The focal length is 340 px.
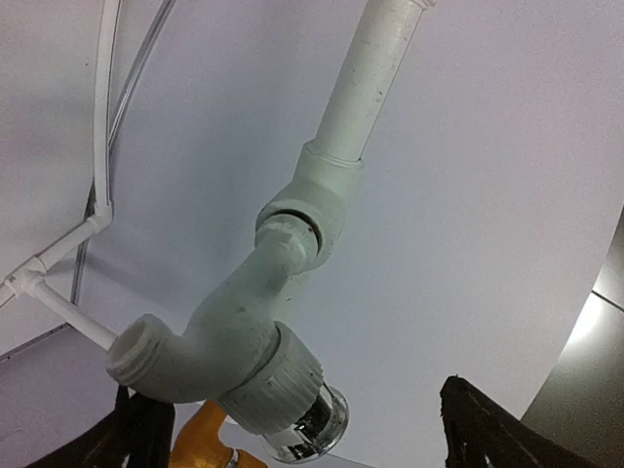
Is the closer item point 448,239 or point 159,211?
point 448,239

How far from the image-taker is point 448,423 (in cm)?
8.6

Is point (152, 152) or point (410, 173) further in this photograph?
point (152, 152)

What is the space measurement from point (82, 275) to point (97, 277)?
3.7 cm

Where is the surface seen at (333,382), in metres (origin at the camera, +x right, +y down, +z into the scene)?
(0.049, 0.251, 0.533)

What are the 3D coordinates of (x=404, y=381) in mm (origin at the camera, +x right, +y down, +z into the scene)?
(169, 250, 519)

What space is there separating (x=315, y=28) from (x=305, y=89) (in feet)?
0.361

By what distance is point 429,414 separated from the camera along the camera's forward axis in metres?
0.520

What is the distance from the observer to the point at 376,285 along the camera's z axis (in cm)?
50.7

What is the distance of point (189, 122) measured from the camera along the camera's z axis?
51.5cm

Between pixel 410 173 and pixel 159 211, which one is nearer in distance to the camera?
pixel 410 173

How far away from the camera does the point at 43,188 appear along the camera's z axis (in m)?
0.385

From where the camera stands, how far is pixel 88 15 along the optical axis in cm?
32.0

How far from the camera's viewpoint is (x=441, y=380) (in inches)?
20.11

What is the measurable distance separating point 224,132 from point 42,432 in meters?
0.557

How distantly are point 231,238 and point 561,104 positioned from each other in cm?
61.8

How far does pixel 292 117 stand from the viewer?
49.6 cm

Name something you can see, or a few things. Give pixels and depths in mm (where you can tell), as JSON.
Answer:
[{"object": "fitting", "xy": [322, 195], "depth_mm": 166}, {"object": "chrome cap", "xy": [322, 434]}, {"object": "white water faucet", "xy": [234, 331]}]
